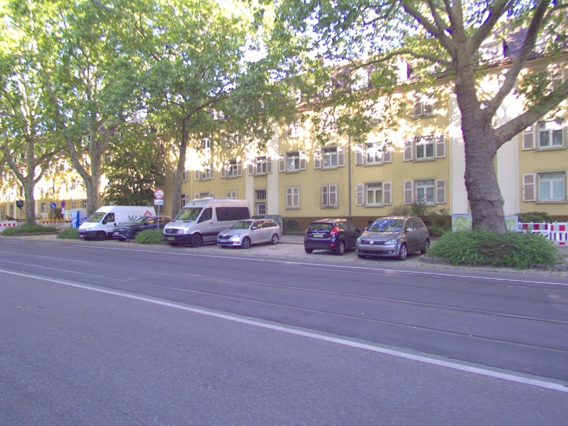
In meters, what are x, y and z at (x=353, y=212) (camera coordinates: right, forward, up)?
(5.09, 29.43, 0.01)

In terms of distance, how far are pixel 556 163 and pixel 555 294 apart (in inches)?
748

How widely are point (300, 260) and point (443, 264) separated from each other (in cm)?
483

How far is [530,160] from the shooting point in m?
23.7

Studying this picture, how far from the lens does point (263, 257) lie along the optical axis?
50.2 ft

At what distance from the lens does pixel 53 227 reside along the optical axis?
136 ft

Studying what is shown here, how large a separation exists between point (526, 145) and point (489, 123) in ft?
37.8

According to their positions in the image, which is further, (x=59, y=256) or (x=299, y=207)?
(x=299, y=207)

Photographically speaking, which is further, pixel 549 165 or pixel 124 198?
pixel 124 198

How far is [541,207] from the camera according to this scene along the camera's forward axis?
922 inches

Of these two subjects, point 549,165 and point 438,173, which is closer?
point 549,165

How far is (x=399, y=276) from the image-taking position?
950cm

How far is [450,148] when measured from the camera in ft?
84.9

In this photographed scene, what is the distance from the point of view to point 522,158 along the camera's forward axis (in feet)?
78.4

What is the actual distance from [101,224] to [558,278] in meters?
24.2

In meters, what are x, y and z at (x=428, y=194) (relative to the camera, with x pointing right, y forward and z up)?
(9.58, 26.90, 1.23)

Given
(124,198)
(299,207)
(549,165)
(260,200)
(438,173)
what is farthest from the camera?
(124,198)

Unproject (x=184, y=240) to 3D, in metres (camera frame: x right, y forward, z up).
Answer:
(-5.13, 19.39, -1.40)

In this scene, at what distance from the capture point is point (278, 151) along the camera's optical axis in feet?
109

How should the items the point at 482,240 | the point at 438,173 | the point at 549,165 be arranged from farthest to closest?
the point at 438,173, the point at 549,165, the point at 482,240

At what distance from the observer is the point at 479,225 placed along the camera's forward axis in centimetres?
1429

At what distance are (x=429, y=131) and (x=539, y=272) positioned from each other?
16655 mm

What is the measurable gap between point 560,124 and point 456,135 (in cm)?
513
